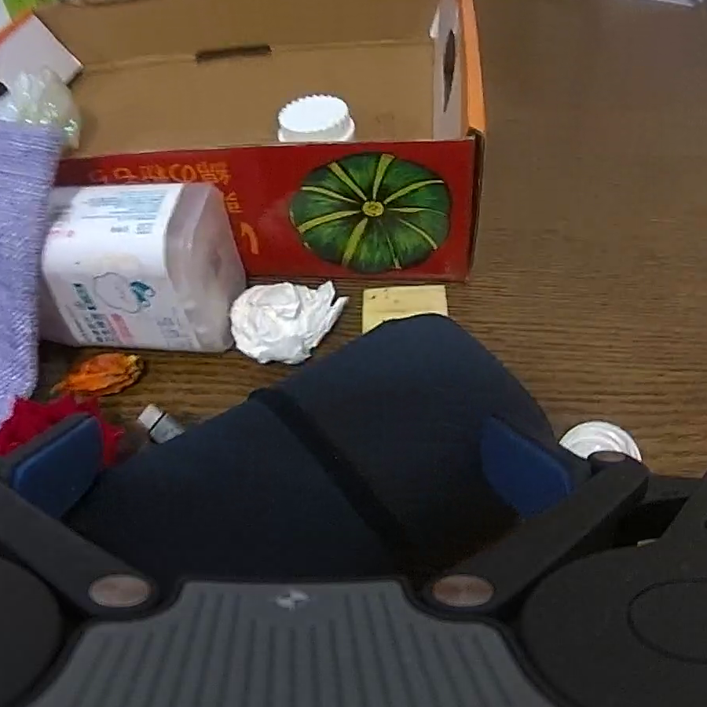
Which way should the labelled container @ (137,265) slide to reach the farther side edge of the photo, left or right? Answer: right
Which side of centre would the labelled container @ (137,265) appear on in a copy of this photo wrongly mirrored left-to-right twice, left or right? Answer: left
